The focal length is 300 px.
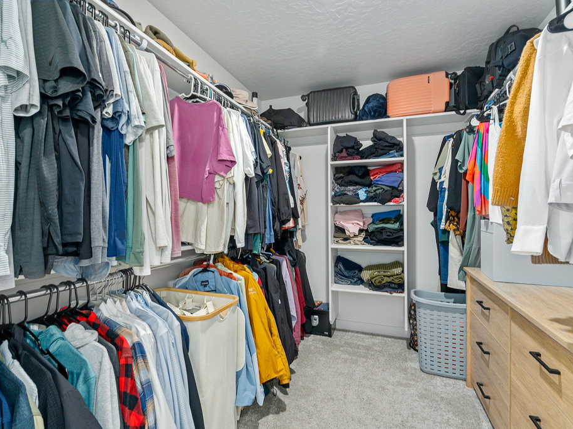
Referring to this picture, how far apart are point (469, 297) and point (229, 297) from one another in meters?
1.63

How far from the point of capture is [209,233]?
61.7 inches

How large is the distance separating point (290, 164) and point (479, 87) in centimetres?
162

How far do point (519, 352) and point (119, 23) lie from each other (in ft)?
7.08

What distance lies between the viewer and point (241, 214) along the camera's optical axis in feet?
5.53

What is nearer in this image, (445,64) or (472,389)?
(472,389)

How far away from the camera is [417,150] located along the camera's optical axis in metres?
2.93

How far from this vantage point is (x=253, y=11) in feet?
6.22

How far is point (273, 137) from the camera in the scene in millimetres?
2438

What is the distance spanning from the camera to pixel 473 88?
2.41 m

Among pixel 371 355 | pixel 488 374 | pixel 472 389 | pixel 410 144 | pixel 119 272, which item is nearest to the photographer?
pixel 119 272

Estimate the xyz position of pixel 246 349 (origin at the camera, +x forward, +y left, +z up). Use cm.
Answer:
(164, 22, -75)

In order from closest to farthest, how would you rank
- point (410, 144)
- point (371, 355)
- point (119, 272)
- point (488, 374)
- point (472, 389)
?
point (119, 272) → point (488, 374) → point (472, 389) → point (371, 355) → point (410, 144)

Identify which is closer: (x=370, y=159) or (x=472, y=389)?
(x=472, y=389)

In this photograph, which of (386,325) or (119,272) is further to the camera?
(386,325)

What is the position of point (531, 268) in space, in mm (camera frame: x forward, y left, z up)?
(1581, -1284, -284)

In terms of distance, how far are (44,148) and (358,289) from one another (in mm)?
2571

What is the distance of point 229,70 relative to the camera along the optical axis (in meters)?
2.70

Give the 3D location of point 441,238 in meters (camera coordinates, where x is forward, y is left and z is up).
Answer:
(2.43, -1.26, -0.19)

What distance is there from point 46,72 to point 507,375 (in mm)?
2120

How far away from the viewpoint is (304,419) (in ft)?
5.60

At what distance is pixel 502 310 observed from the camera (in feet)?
4.85

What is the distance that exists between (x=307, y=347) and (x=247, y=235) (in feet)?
4.34
